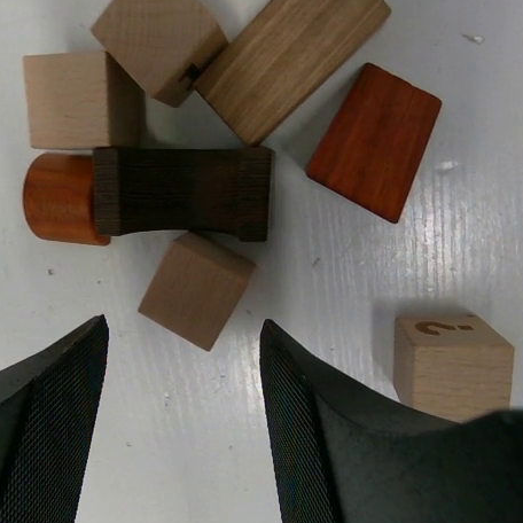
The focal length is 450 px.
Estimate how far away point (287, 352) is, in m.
0.11
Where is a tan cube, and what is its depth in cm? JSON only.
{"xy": [196, 289], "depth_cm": 15.5}
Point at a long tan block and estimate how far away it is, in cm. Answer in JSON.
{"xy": [293, 61], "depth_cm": 14.4}
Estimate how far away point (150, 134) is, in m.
0.17
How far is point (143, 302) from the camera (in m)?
0.16
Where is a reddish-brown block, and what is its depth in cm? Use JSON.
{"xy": [373, 141], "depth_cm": 13.5}
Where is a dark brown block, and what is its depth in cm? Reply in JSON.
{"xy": [181, 193], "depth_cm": 16.5}
